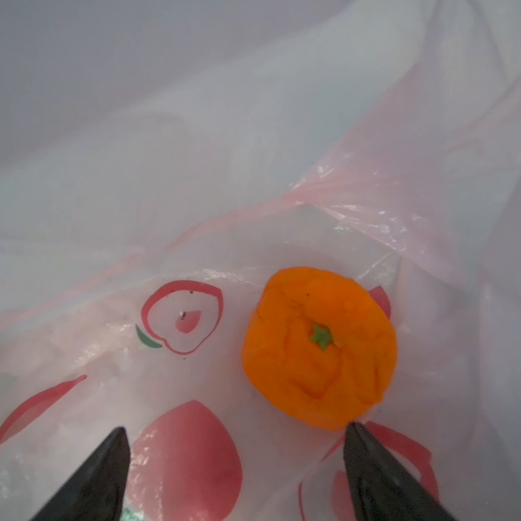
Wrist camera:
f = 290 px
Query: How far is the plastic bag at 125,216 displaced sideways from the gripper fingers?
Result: Left by 7.6 centimeters.
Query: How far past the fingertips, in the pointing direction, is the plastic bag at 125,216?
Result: 14.8 centimeters.
